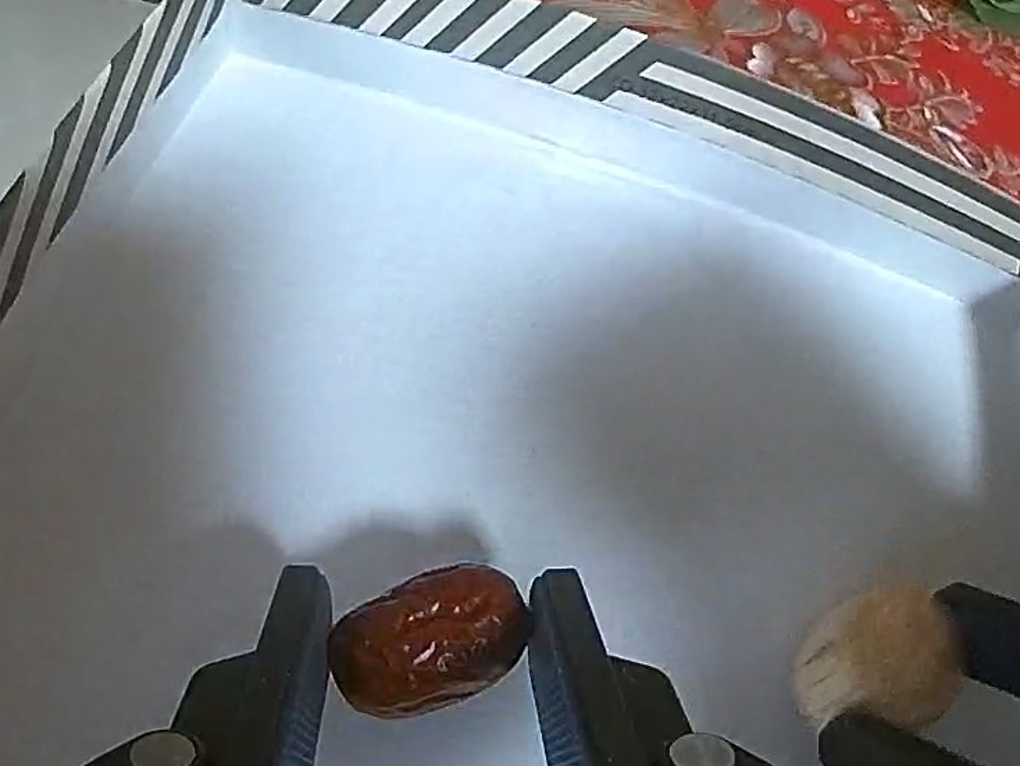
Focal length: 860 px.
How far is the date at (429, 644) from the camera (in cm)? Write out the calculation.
Physical size: about 1.9 cm
Edges: (408, 578), (450, 706)
Apparent size = sqrt((450 - 408)^2 + (706 - 578)^2) = 135 px
Depth = focal length * physical size / apparent size = 860 * 1.9 / 135 = 12.1 cm
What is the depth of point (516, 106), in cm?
19.1
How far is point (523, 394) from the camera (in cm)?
16.3
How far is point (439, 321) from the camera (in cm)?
16.8
